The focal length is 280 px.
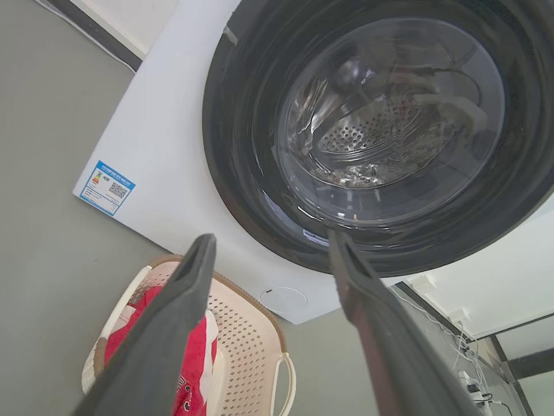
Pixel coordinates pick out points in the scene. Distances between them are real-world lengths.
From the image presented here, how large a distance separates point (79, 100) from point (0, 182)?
29.6 centimetres

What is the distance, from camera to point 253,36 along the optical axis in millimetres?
299

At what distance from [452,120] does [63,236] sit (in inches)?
25.22

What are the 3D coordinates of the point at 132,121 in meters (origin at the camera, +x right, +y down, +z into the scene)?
(-0.211, -0.127, 0.398)

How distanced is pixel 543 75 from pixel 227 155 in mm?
386

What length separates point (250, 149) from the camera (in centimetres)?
39.4

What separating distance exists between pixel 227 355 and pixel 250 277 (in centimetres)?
15.8

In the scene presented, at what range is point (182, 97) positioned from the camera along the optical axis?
1.208 feet

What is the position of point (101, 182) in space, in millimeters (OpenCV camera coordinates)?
(-306, -44, 479)

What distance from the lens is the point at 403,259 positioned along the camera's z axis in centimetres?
49.0

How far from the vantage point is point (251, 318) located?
0.540 meters

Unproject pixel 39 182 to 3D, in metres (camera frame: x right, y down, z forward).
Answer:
(-0.433, -0.046, 0.492)

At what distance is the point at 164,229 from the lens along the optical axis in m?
0.540

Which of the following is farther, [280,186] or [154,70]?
[280,186]

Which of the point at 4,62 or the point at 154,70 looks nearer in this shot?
the point at 154,70

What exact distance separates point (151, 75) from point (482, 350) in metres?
1.756

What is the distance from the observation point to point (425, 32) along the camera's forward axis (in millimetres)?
304

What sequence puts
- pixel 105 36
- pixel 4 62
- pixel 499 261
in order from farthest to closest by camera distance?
1. pixel 499 261
2. pixel 105 36
3. pixel 4 62

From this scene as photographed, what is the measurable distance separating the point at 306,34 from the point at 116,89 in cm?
67.1

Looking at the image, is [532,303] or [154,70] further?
[532,303]

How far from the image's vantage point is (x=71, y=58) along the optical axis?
702mm

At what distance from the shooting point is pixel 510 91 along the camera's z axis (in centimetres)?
31.8

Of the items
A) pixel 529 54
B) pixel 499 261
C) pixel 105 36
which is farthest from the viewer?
pixel 499 261
